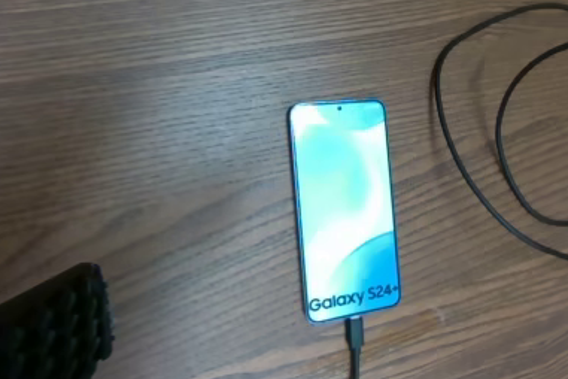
Q1. How far would my fingertips travel in a straight line to get to the phone seen at (336, 127)? Round it. Reply in plain English.
A1. Around 10 inches to the phone seen at (336, 127).

